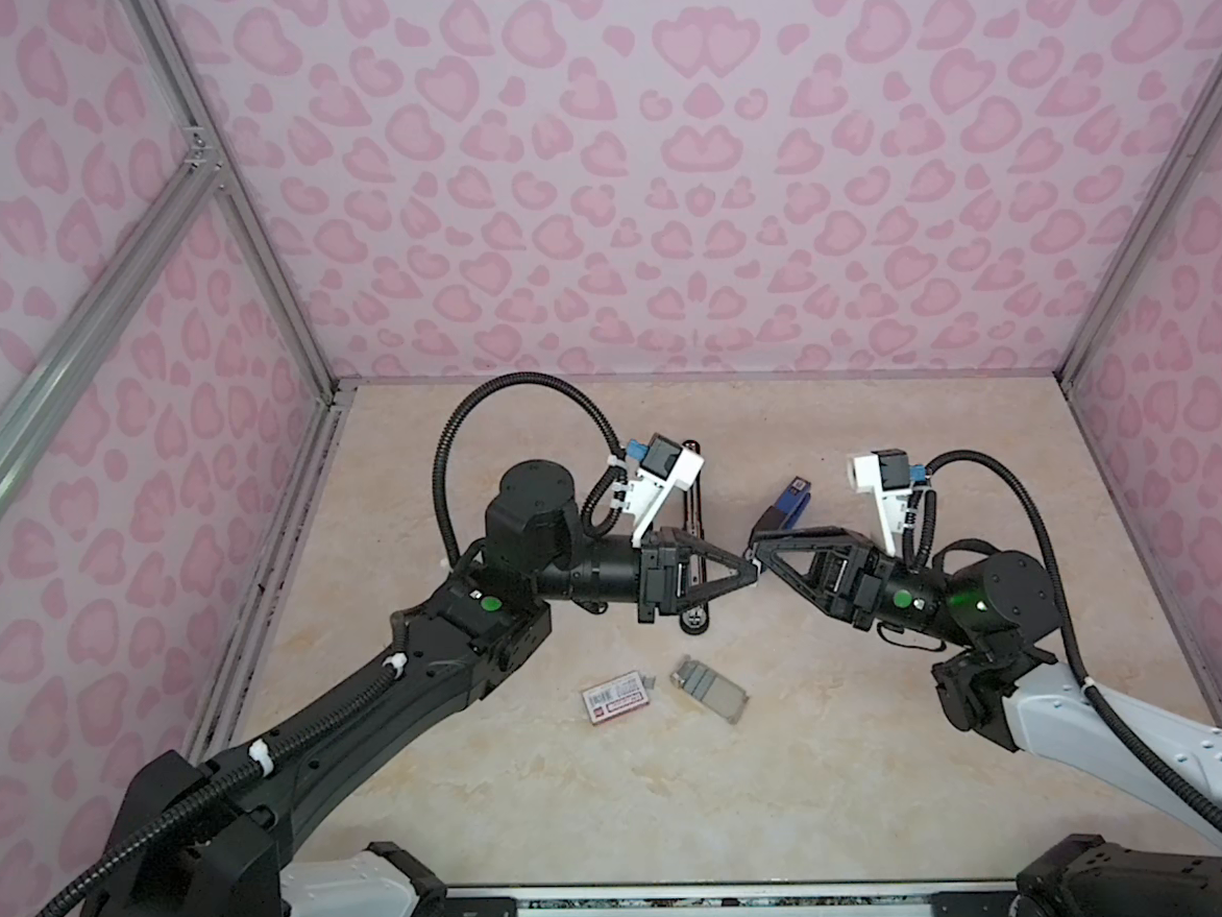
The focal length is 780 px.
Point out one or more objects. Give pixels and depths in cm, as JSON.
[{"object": "red white staple box", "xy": [626, 693], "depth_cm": 89.3}, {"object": "silver staple strips tray", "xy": [703, 684], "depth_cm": 91.2}]
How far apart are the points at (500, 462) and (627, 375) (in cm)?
25.4
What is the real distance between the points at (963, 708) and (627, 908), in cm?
40.0
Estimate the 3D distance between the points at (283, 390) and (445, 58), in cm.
54.5
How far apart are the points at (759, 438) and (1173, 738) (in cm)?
71.8
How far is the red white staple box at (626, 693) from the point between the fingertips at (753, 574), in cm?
31.2
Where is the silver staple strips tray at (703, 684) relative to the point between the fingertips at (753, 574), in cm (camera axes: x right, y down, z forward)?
-2.8, 17.1, 24.9
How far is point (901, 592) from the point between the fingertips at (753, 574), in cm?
12.3
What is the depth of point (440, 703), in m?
0.54
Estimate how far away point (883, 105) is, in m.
0.94
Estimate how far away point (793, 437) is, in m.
1.16
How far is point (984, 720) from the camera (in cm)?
63.5
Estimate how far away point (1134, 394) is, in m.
1.13
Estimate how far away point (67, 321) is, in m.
0.74
